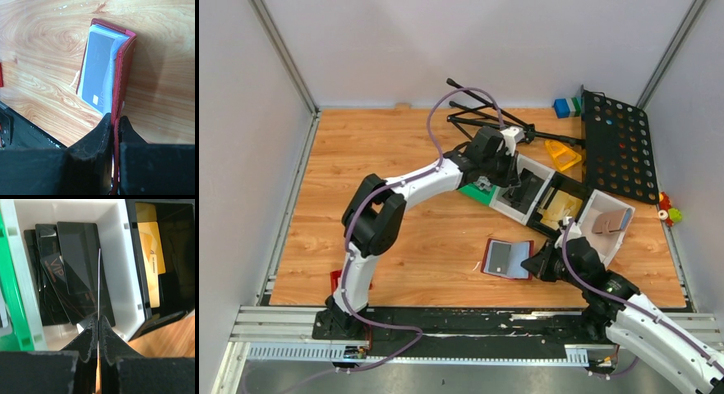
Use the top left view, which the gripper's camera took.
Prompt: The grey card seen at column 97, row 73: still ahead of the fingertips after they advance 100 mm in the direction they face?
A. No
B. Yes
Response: A.

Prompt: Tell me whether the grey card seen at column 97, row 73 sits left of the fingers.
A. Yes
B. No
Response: A.

